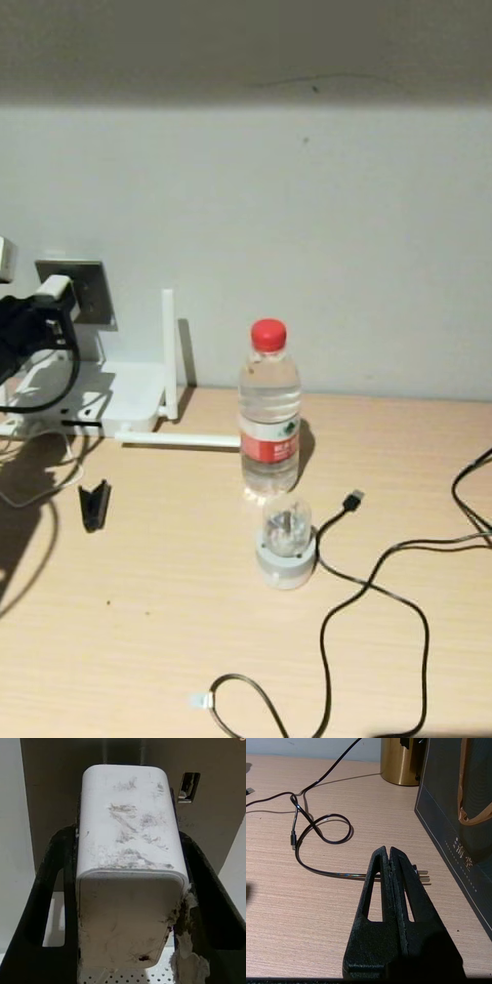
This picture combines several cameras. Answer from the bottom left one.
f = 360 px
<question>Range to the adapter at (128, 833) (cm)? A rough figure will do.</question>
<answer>10 centimetres</answer>
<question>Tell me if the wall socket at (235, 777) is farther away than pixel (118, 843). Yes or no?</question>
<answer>yes</answer>
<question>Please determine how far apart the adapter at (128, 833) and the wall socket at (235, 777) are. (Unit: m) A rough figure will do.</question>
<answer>0.06 metres</answer>
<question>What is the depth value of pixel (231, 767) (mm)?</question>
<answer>134 millimetres</answer>
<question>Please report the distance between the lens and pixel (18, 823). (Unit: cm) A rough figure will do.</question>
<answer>15 centimetres</answer>
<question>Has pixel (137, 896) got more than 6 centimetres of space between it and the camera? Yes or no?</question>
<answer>yes</answer>
